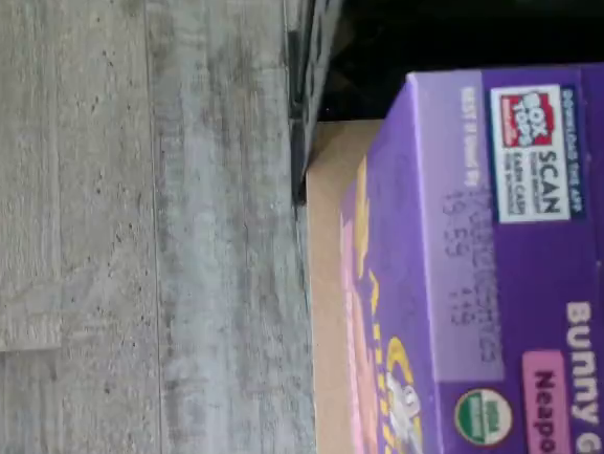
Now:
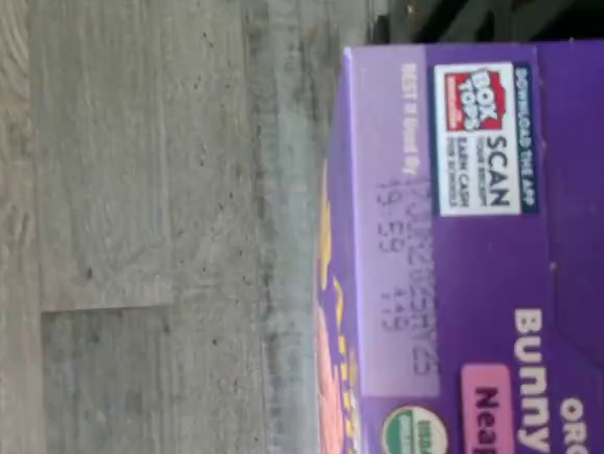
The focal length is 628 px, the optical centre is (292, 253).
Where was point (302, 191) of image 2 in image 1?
[209, 221]
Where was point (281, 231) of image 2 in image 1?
[185, 265]
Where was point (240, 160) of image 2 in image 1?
[140, 188]
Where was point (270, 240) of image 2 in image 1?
[173, 275]
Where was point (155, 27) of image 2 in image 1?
[50, 45]
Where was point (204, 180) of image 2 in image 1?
[100, 210]
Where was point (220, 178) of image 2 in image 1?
[118, 208]
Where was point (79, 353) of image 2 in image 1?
out of view
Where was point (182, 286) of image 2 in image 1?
[72, 327]
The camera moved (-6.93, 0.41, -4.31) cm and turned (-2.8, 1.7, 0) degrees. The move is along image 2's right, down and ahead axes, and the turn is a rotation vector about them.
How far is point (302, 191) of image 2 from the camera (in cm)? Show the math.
Match in image 1: (209, 221)
Lens distortion: small
With the camera's turn undone = (209, 221) rotated by (2.8, -1.7, 0) degrees = (190, 190)
Disparity in x = 190 - 302 = -112 px
Pixels from centre = 190 - 292 = -102 px
Depth = (focal length × move right - pixels from centre × move ahead) / disparity = (628 × (-6.93) - (-102) × (-4.31)) / (-112) = (-4352.04 - 439.62) / (-112) = -4791.66 / (-112) = 42.8 cm
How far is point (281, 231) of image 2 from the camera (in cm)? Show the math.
Match in image 1: (185, 265)
Lens distortion: small
With the camera's turn undone = (185, 265) rotated by (2.8, -1.7, 0) degrees = (166, 234)
Disparity in x = 166 - 281 = -115 px
Pixels from centre = 166 - 292 = -126 px
Depth = (focal length × move right - pixels from centre × move ahead) / disparity = (628 × (-6.93) - (-126) × (-4.31)) / (-115) = (-4352.04 - 543.06) / (-115) = -4895.1 / (-115) = 42.6 cm
